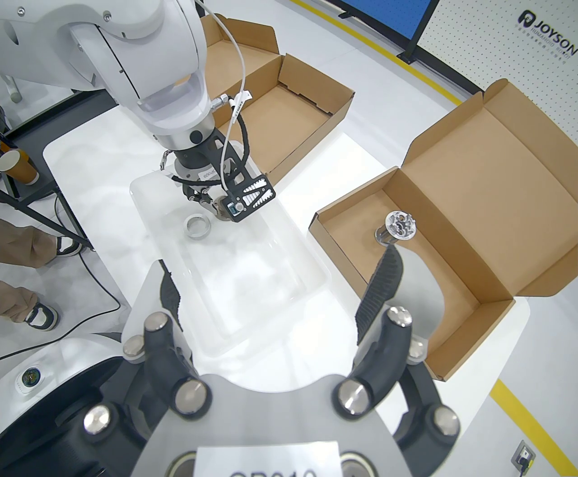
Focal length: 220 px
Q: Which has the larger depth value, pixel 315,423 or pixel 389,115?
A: Farther: pixel 389,115
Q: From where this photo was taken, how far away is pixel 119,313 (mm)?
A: 1011 mm.
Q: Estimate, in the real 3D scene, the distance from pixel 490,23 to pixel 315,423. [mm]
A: Around 1962 mm, point to point.
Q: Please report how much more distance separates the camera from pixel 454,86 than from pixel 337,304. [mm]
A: Roughly 1007 mm.
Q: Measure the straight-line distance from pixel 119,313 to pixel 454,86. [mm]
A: About 2461 mm, straight-line.
